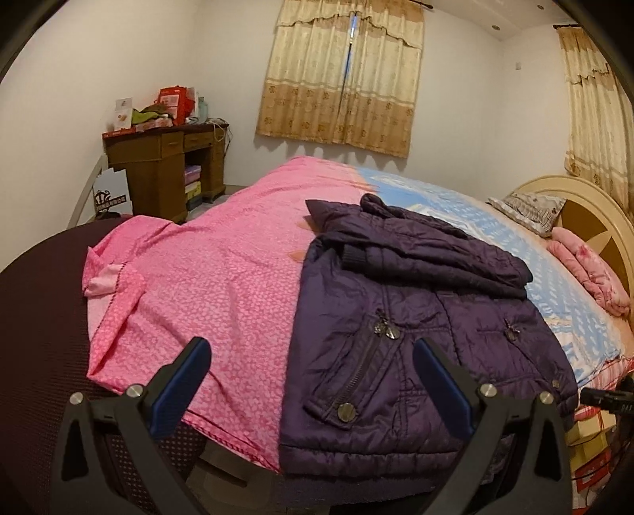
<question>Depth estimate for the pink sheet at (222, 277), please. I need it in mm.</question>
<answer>about 284 millimetres</answer>
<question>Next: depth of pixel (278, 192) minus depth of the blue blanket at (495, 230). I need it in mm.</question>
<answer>about -149 millimetres</answer>
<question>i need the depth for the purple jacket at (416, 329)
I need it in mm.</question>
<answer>about 253 millimetres</answer>
